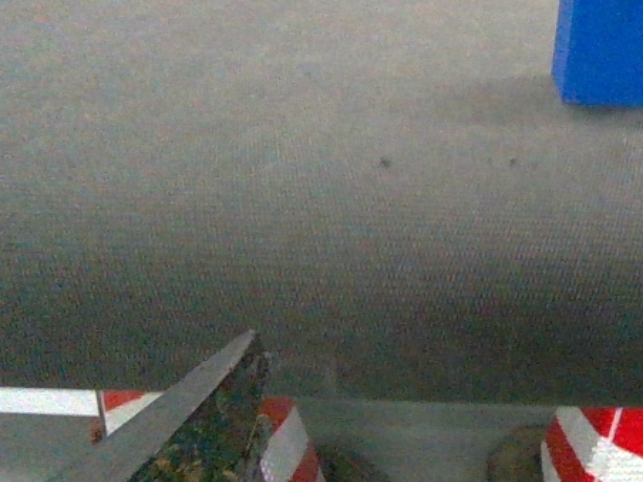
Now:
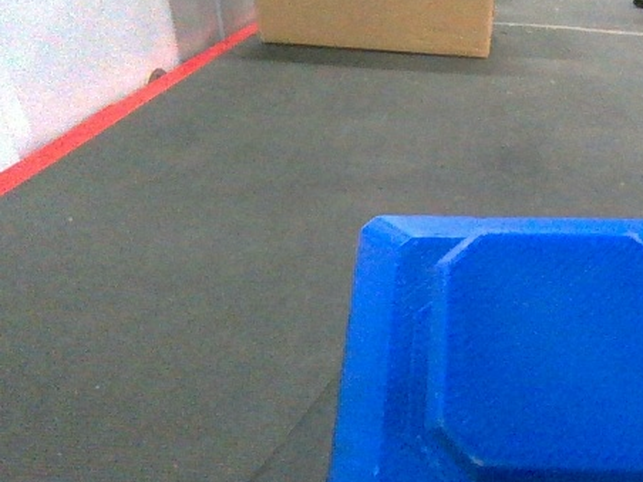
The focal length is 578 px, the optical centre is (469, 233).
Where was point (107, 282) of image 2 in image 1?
[38, 12]
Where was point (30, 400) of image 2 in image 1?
out of view
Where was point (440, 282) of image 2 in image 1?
moved
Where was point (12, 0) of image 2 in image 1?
out of view
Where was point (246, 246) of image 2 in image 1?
[215, 1]
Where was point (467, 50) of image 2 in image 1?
out of view
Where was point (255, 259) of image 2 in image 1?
[224, 7]
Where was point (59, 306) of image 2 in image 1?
out of view
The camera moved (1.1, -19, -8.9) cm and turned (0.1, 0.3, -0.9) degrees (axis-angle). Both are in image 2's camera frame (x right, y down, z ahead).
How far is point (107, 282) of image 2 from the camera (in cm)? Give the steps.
Same point in image 1: (38, 12)
Lens distortion: small
Corrected for the turn = (38, 12) rotated by (-0.1, -0.3, 0.9) degrees = (37, 6)
Disparity in y = 6 - 282 = -276 px
Pixels from centre = 6 - 233 = -227 px
Depth = (focal length × move down - pixels from centre × move ahead) / disparity = (578 × (-19) - (-227) × (-8.9)) / (-276) = (-10982 - 2020.3) / (-276) = -13002.3 / (-276) = 47.1 cm
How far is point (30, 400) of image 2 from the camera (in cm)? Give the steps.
Same point in image 1: out of view, so can't triangulate
Estimated depth ≈ 35.9 cm
